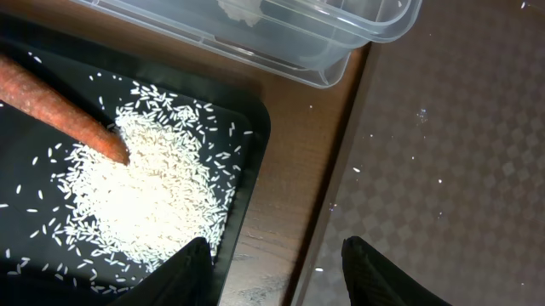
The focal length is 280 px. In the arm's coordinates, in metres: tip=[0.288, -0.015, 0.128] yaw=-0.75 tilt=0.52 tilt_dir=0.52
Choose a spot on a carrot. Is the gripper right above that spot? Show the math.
Carrot: pixel (27, 93)
Where the gripper would land: (245, 200)
Gap right in the image ≈ -0.149 m
Gap up in the image ≈ 0.075 m
Image right, in the arm's axes = (cos(yaw), sin(yaw)) = (cos(-0.75), sin(-0.75)) = (0.732, -0.682)
Image up, in the arm's axes = (-sin(yaw), cos(yaw)) = (0.682, 0.732)
Move = gap right * image right + gap up * image up = -0.149 * (0.732, -0.682) + 0.075 * (0.682, 0.732) = (-0.058, 0.157) m
New position = tip + move = (0.288, -0.015) + (-0.058, 0.157) = (0.230, 0.142) m
Length of the move = sqrt((-0.058)^2 + 0.157^2) = 0.167 m
Lined up (within 0.02 m)? 0.167 >= 0.02, so no
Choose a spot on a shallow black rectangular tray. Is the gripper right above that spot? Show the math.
Shallow black rectangular tray: pixel (74, 59)
Where the gripper would land: (245, 200)
Gap right in the image ≈ -0.133 m
Gap up in the image ≈ 0.109 m
Image right, in the arm's axes = (cos(yaw), sin(yaw)) = (cos(-0.75), sin(-0.75)) = (0.732, -0.682)
Image up, in the arm's axes = (-sin(yaw), cos(yaw)) = (0.682, 0.732)
Move = gap right * image right + gap up * image up = -0.133 * (0.732, -0.682) + 0.109 * (0.682, 0.732) = (-0.023, 0.170) m
New position = tip + move = (0.288, -0.015) + (-0.023, 0.170) = (0.265, 0.155) m
Length of the move = sqrt((-0.023)^2 + 0.170^2) = 0.172 m
Lined up (within 0.02 m)? 0.172 >= 0.02, so no
